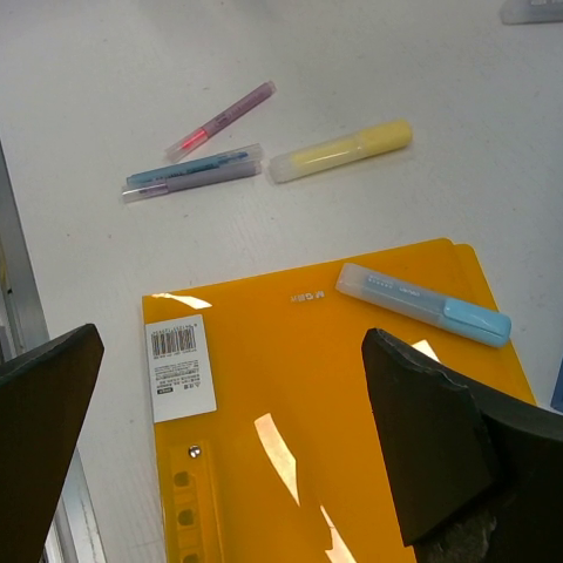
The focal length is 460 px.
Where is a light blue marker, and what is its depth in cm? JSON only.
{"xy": [422, 303], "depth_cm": 31.0}
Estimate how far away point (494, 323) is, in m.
0.298
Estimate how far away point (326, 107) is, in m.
0.415
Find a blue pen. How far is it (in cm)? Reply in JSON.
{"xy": [189, 168], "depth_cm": 39.3}
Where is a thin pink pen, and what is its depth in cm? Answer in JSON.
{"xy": [222, 121], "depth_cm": 41.5}
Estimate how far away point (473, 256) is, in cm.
33.7
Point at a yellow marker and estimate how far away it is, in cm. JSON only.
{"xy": [341, 150], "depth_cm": 37.7}
